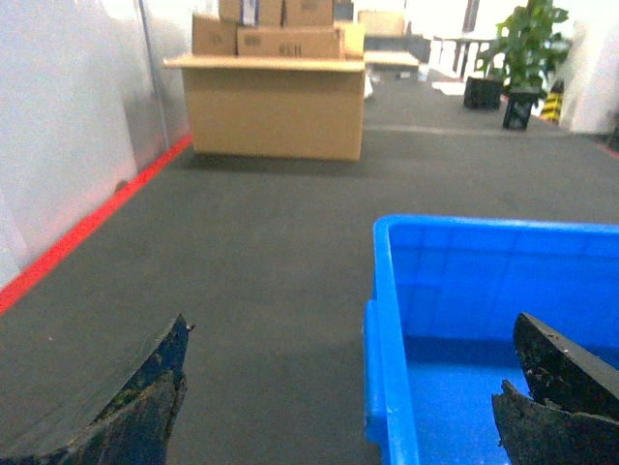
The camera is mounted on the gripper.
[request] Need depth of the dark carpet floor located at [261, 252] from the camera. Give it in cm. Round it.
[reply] 66 cm
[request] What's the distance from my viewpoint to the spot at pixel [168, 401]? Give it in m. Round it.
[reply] 0.09 m
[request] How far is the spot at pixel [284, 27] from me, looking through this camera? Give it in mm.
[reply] 1085 mm
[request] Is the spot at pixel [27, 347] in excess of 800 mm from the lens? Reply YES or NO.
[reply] NO
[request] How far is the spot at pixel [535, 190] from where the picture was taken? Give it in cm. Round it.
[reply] 92 cm
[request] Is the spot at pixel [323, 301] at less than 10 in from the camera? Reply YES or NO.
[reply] NO
